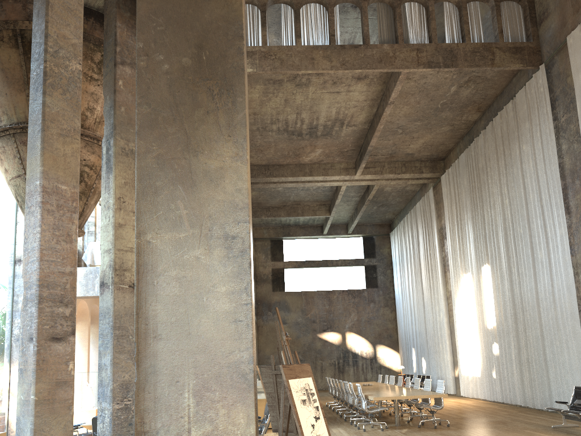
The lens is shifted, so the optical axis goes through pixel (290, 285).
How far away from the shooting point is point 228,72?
5.04 metres

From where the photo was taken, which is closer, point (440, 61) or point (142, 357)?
point (142, 357)

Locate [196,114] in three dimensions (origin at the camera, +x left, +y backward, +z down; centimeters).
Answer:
(94, -495, -170)

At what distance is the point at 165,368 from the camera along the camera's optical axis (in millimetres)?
4556

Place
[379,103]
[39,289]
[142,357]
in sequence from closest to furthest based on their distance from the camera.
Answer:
1. [39,289]
2. [142,357]
3. [379,103]

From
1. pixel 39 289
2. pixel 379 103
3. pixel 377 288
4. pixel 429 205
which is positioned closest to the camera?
pixel 39 289

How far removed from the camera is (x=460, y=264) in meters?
18.3

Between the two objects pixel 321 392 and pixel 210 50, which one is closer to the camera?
pixel 210 50

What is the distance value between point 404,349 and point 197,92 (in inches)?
911

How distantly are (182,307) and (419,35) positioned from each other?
38.7 feet

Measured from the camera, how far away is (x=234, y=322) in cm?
465

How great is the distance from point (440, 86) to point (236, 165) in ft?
38.7

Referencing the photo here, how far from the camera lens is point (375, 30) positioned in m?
18.5

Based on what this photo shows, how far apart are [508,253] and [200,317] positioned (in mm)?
12415

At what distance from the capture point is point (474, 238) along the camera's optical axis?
16938 mm

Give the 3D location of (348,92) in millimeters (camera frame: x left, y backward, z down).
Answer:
(-1713, -14688, -5688)

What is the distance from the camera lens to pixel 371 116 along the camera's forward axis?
637 inches

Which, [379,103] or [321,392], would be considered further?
[321,392]

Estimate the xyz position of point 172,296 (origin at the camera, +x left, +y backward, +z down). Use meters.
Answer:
(1.11, -4.66, 0.10)

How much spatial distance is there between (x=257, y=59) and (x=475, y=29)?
19.4ft

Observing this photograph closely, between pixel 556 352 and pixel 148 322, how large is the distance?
11.1m

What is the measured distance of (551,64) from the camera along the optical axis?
12.4 metres

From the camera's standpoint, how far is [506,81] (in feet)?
47.5
